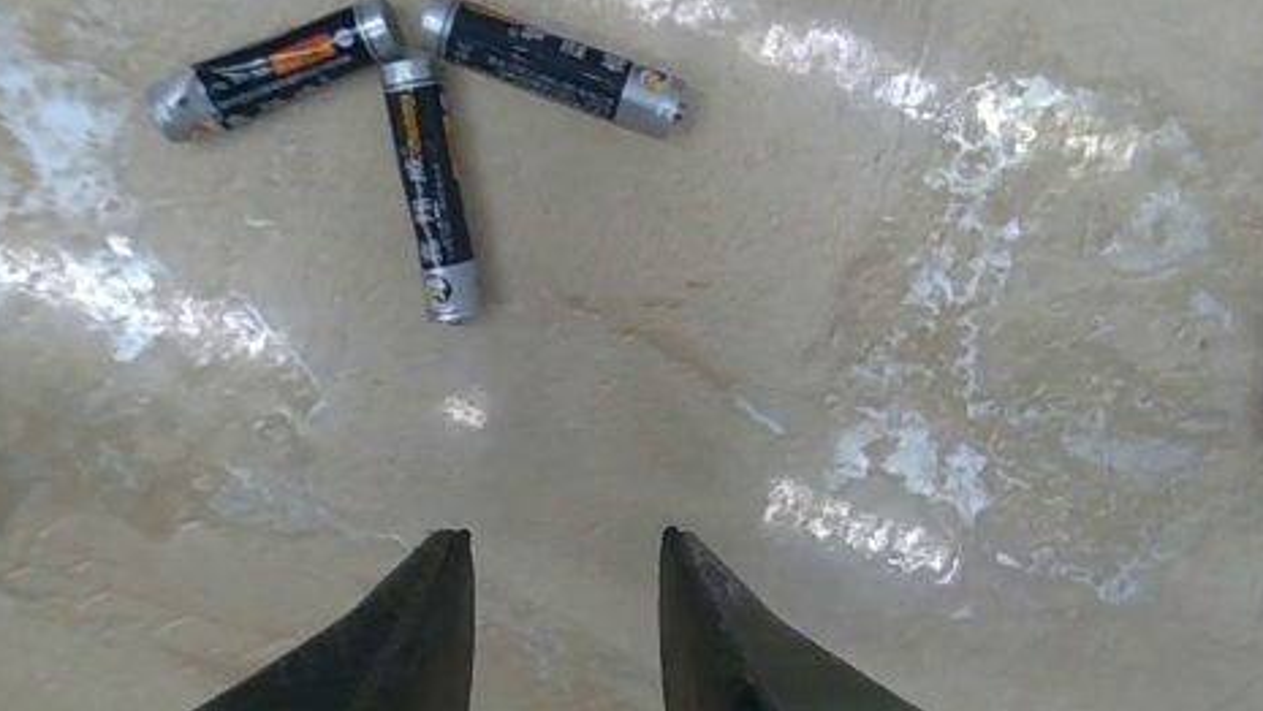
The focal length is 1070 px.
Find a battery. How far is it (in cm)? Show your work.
Location: (240, 85)
Endpoints: (156, 118), (397, 25)
Size in the image = √((397 − 156)² + (118 − 25)²) = 258 px
Physical size ≈ 4.2 cm
Depth = focal length × physical size ÷ size in the image = 1070 × 4.2 ÷ 258 = 17.4 cm
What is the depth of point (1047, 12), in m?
0.166
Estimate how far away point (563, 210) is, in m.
0.179
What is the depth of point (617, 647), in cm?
20.1
